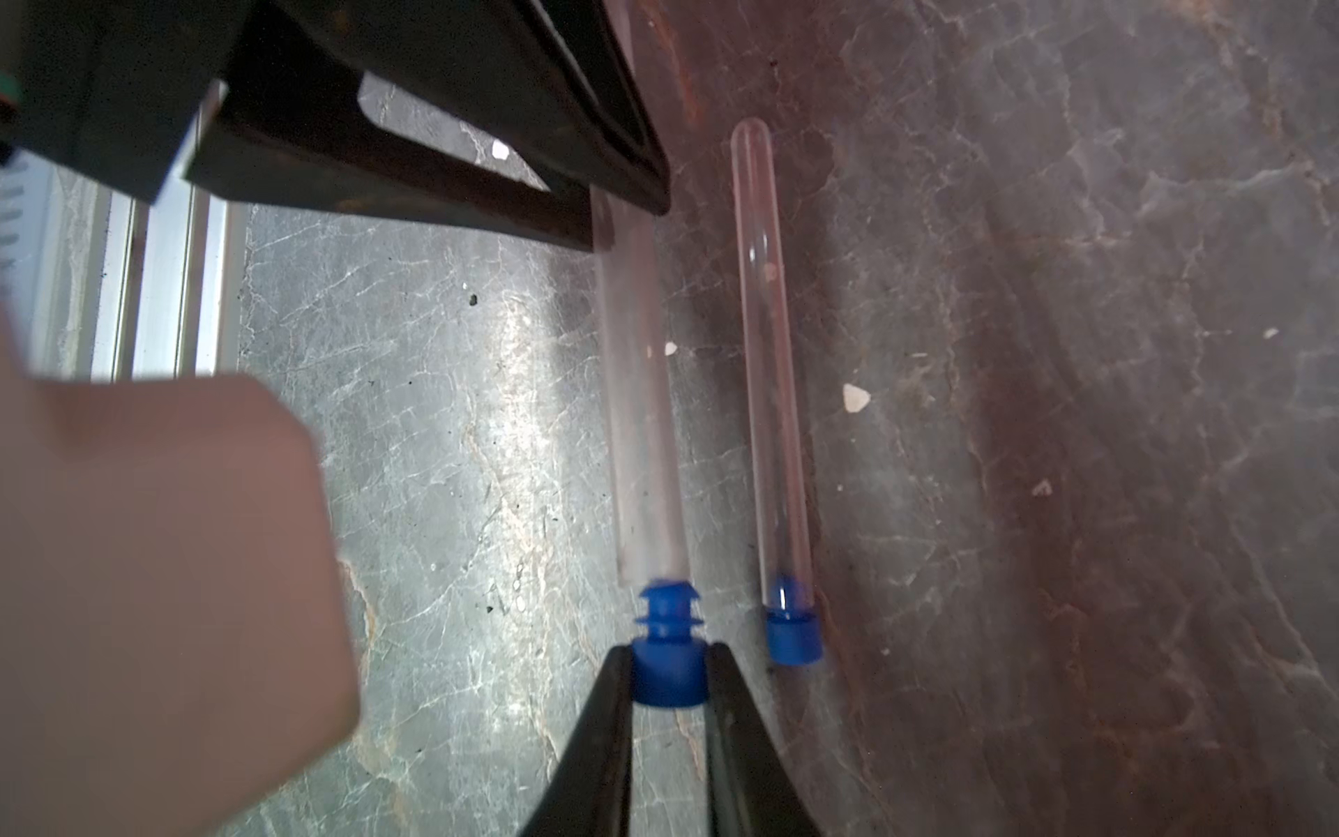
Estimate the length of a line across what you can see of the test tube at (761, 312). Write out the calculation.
Actual span ≈ 16.7 cm
Edges: (742, 121), (796, 664)
Apparent span = sqrt((796 - 742)^2 + (664 - 121)^2) = 546 px
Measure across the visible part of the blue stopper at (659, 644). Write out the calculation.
Actual span ≈ 1.4 cm
Edges: (632, 645), (706, 644)
Apparent span = sqrt((706 - 632)^2 + (645 - 644)^2) = 74 px
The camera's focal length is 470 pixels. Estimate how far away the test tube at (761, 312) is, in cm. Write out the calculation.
Depth = focal length * actual span / apparent span = 470 * 16.7 / 546 = 14.4 cm
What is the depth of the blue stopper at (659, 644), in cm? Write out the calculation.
Depth = focal length * actual span / apparent span = 470 * 1.4 / 74 = 8.9 cm
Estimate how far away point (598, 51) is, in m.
0.10
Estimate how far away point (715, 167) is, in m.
0.17
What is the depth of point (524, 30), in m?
0.06
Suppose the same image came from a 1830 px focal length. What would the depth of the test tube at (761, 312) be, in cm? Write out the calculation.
Depth = focal length * actual span / apparent span = 1830 * 16.7 / 546 = 56.0 cm
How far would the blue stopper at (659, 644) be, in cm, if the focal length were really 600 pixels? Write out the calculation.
Depth = focal length * actual span / apparent span = 600 * 1.4 / 74 = 11.4 cm
